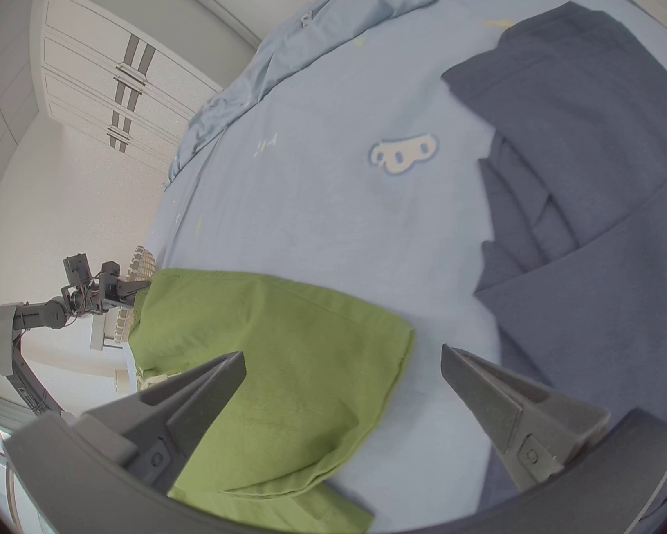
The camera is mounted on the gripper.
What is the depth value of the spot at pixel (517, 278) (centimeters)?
7.6 centimeters
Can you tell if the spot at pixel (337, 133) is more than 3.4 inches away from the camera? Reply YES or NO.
YES
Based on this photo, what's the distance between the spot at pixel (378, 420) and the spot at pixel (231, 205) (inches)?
11.9 inches
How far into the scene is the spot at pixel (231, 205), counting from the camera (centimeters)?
28.1 centimeters
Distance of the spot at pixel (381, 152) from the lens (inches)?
5.8 inches
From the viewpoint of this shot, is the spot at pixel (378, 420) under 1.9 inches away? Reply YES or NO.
NO
